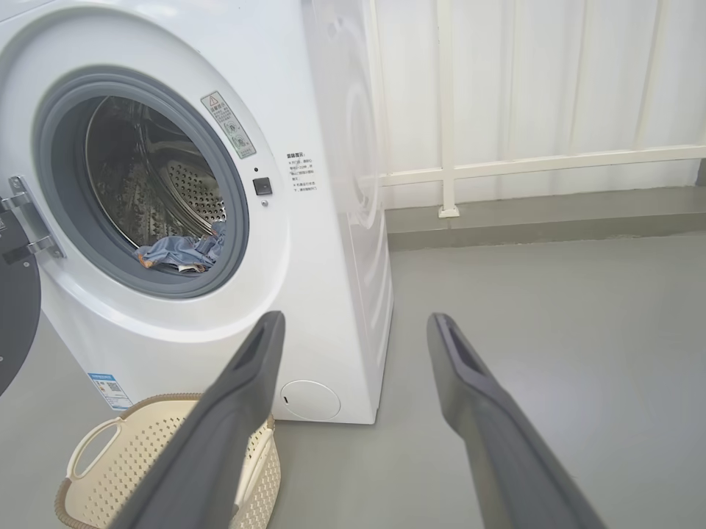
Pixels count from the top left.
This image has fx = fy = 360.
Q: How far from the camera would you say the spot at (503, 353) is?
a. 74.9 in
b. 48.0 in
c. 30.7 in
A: c
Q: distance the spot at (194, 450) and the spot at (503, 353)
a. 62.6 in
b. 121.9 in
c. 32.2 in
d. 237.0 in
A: c
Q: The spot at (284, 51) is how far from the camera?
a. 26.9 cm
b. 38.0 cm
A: b
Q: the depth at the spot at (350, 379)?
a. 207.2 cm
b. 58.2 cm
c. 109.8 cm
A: b
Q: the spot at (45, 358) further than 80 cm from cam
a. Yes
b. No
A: a
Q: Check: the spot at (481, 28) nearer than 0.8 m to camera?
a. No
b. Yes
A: a
